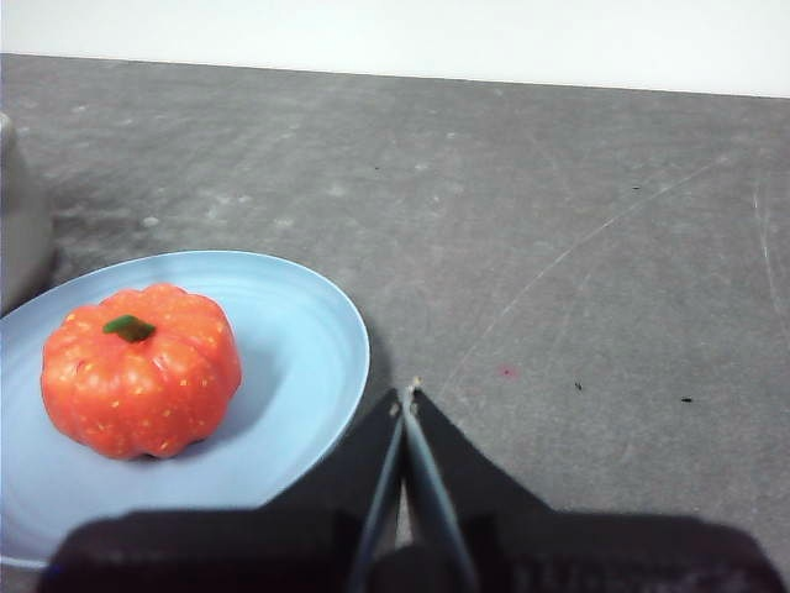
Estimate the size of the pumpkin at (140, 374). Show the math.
Actual span ≈ 7.8 cm
Endpoints: (125, 290), (156, 456)
Span in the image = √((156 − 125)² + (456 − 290)²) = 169 px
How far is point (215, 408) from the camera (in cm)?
24.4
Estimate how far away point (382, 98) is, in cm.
66.7
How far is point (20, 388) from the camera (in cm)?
28.2
